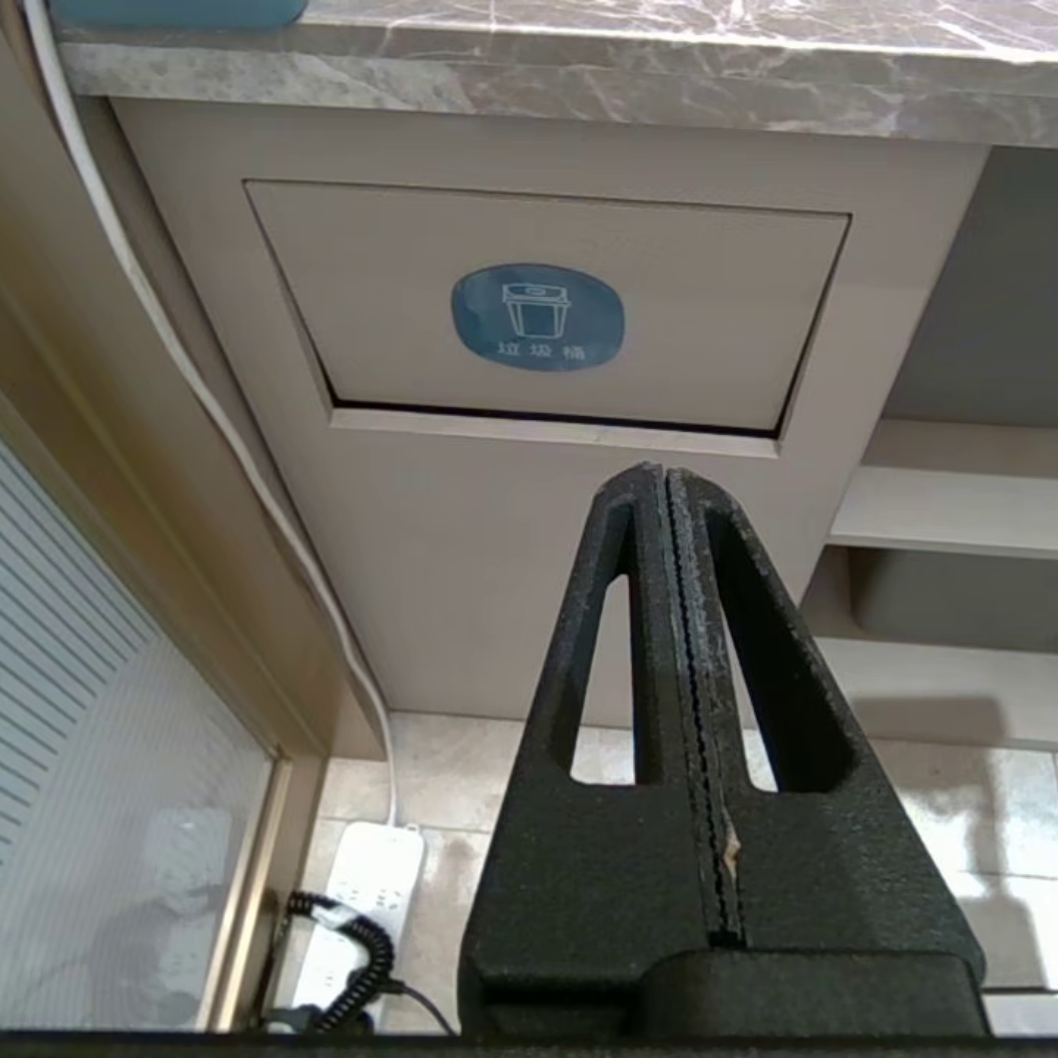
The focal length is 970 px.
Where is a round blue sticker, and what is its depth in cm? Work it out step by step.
Pixel: (537, 310)
Endpoints: (453, 317), (623, 317)
Span in pixels = 623 − 453 = 170 px
Physical span ≈ 10.0 cm
Distance = focal length × physical span / span in pixels = 970 × 10.0 / 170 = 57.1 cm
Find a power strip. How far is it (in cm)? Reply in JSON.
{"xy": [379, 850], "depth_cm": 104.5}
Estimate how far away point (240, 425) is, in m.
0.64
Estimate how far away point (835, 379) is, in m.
0.57
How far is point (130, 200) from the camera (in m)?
0.47
